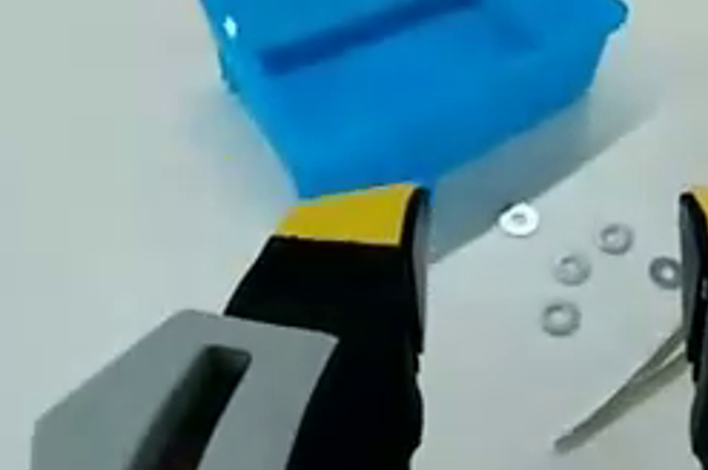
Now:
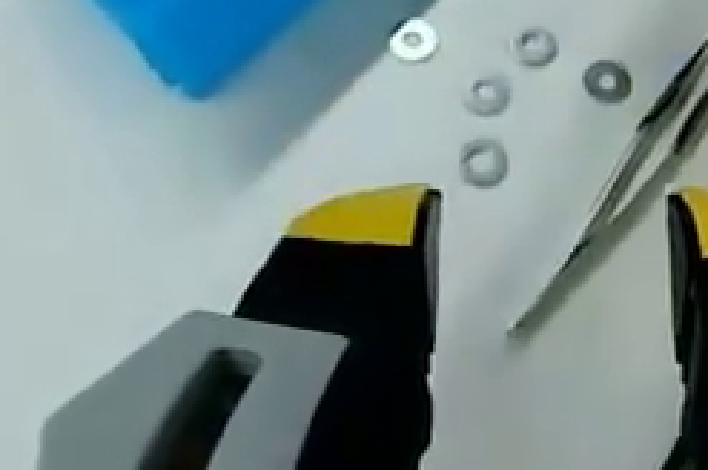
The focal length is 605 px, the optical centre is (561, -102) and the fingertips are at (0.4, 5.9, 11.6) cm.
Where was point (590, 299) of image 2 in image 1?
[625, 430]
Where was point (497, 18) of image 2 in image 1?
[588, 212]
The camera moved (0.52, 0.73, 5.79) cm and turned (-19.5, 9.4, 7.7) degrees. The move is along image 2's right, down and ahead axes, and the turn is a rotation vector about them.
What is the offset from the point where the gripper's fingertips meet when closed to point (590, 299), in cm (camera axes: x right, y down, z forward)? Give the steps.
Same point in image 1: (625, 430)
Lens distortion: too large to triangulate
Estimated depth ≈ 14.0 cm
Right of the camera ≈ 0.8 cm
Down from the camera ≈ 11.0 cm
Offset = (right, down, depth) - fingertips = (0.8, 11.0, 14.0) - (0.4, 5.9, 11.6) = (0.4, 5.1, 2.4) cm
Between the fingers? no
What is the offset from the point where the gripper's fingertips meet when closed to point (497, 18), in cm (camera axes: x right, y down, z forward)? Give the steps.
Same point in image 1: (588, 212)
Lens distortion: too large to triangulate
Estimated depth ≈ 20.5 cm
Right of the camera = (x - centre x) · depth / focal length = (497 - 561) · 20.5 / 605 = -2.2 cm
Down from the camera = (y - centre y) · depth / focal length = (18 - (-102)) · 20.5 / 605 = 4.1 cm
Offset = (right, down, depth) - fingertips = (-2.2, 4.1, 20.5) - (0.4, 5.9, 11.6) = (-2.6, -1.8, 8.9) cm
Between the fingers? no
